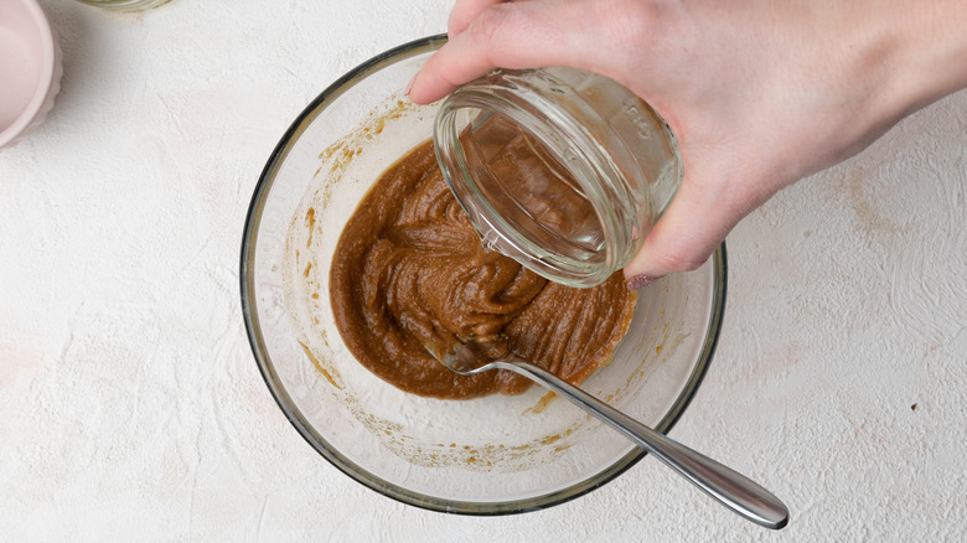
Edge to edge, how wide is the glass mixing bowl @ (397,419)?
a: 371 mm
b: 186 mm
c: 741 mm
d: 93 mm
b
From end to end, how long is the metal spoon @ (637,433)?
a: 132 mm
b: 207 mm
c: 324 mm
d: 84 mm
a
